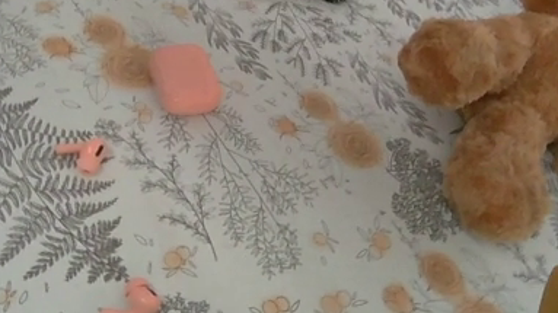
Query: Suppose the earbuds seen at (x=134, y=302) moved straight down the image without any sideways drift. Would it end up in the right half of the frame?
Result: no
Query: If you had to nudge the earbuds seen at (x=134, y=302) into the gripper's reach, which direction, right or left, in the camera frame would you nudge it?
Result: right
